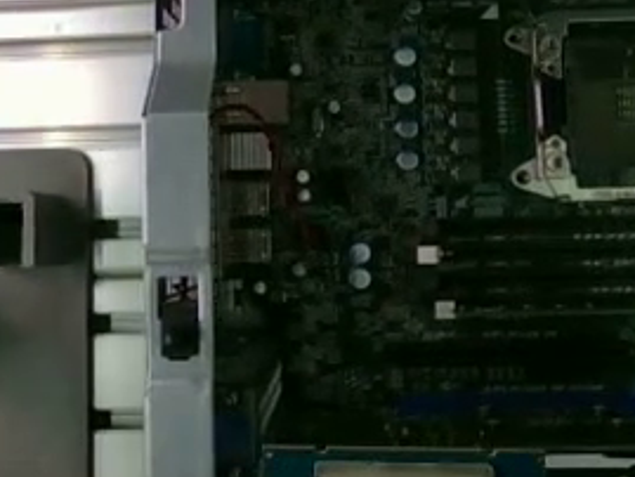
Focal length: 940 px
| front-most of the surface at [336, 268], the surface at [187, 232] | the surface at [187, 232] |
| front-most of the surface at [192, 152], the surface at [76, 50] | the surface at [192, 152] |
| front-most of the surface at [574, 86], the surface at [600, 454] | the surface at [600, 454] |
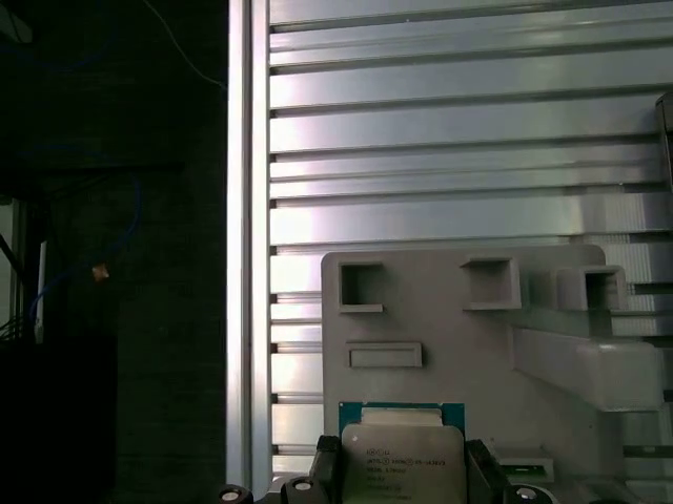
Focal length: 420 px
| front-most of the surface at [244, 184], the surface at [197, 246] | the surface at [244, 184] |
| front-most of the surface at [329, 89], the surface at [75, 228] | the surface at [329, 89] |
| front-most of the surface at [26, 80], the surface at [292, 289] | the surface at [292, 289] |
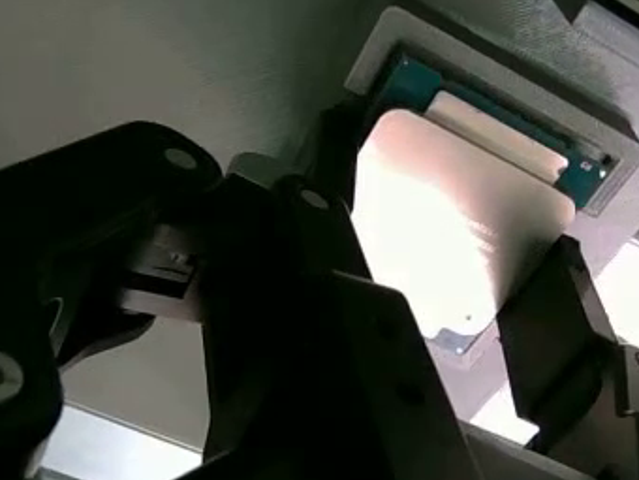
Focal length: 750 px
| front-most of the surface at [557, 113], the surface at [132, 144] | the surface at [132, 144] |
